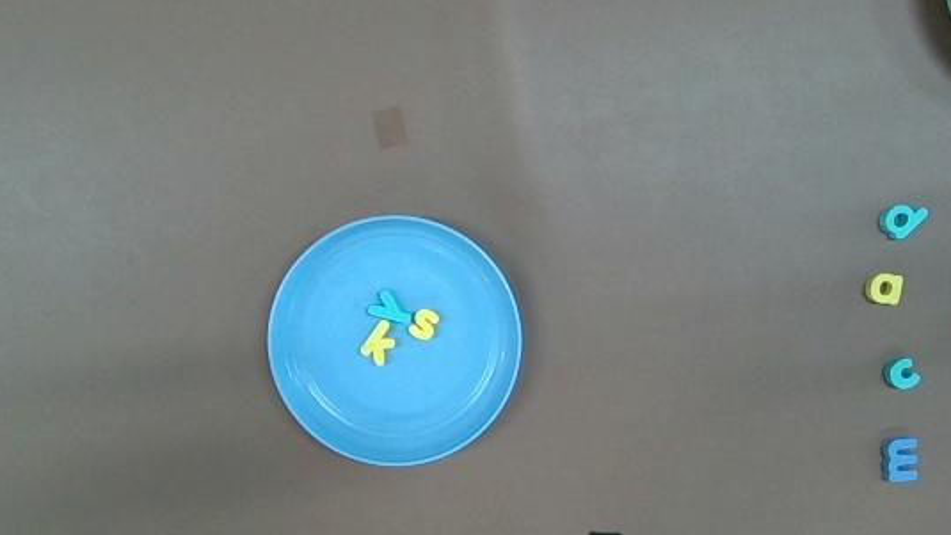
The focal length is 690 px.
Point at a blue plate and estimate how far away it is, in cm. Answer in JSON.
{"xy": [411, 409], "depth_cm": 55.9}
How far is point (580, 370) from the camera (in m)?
0.562
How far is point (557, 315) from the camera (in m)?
0.558
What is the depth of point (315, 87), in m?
0.542
